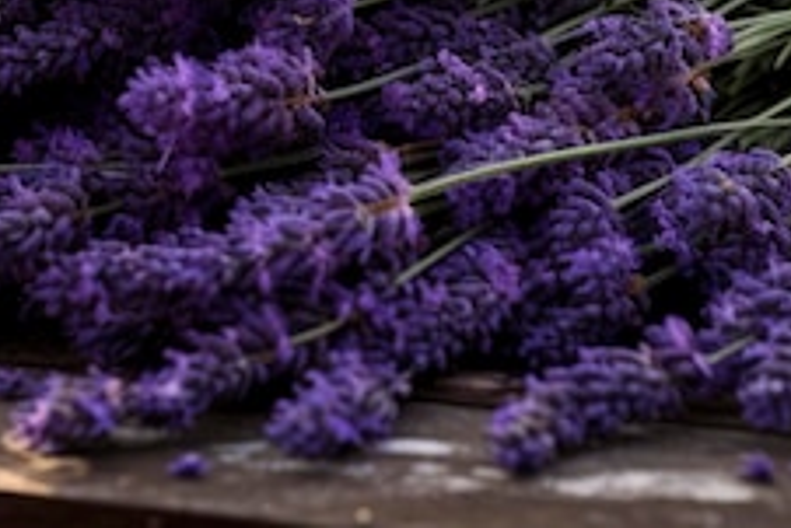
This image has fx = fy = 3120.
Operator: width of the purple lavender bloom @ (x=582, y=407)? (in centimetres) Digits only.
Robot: 2.0
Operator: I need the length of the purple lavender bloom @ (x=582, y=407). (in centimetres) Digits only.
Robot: 4.4
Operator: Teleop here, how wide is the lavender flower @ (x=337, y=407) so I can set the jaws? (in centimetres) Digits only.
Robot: 2.0
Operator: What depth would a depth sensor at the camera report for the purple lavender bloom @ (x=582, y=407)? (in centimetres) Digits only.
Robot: 71.5
